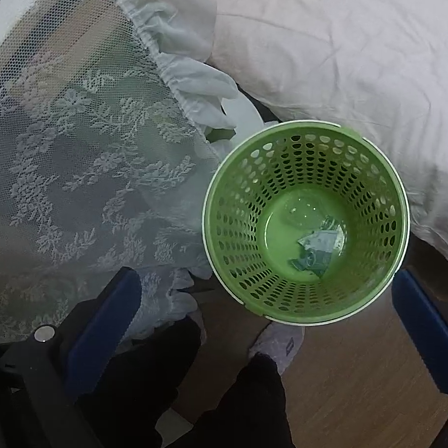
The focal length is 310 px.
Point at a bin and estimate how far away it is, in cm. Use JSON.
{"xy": [402, 205], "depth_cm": 35.7}
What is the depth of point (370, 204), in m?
0.483
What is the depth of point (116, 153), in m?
0.318
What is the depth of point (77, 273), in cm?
36.0
